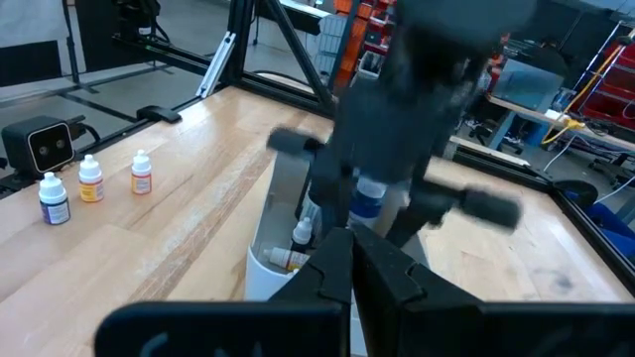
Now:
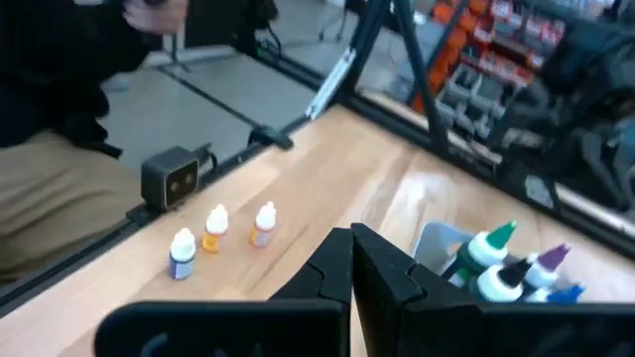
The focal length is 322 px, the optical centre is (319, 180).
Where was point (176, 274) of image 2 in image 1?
[50, 219]
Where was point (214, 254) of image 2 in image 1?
[94, 203]
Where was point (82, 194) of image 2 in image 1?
out of view
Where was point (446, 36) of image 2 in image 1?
[350, 26]
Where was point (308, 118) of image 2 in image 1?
[198, 97]
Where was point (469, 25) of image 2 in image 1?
[366, 12]
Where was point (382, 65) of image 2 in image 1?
hidden
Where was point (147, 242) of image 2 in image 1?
[21, 201]
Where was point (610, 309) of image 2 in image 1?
on the gripper
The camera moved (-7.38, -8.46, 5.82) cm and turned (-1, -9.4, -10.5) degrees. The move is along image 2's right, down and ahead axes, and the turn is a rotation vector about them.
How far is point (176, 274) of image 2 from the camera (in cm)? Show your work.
In image 1: (50, 219)
Lens distortion: small
Without the rotation = (50, 219) rotated by (1, 9.4, 10.5) degrees = (128, 170)
Parallax in y = 170 - 274 = -104 px
Pixels from centre = 170 - 180 = -10 px
Depth = (focal length * move down - pixels from centre * move ahead) / parallax = (322 * (-8.46) - (-10) * 5.82) / (-104) = (-2724.12 - (-58.2)) / (-104) = -2665.92 / (-104) = 25.6 cm
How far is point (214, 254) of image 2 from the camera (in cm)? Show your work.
In image 1: (94, 203)
Lens distortion: small
Without the rotation = (94, 203) rotated by (1, 9.4, 10.5) degrees = (165, 162)
Parallax in y = 162 - 254 = -92 px
Pixels from centre = 162 - 180 = -18 px
Depth = (focal length * move down - pixels from centre * move ahead) / parallax = (322 * (-8.46) - (-18) * 5.82) / (-92) = (-2724.12 - (-104.76)) / (-92) = -2619.36 / (-92) = 28.5 cm
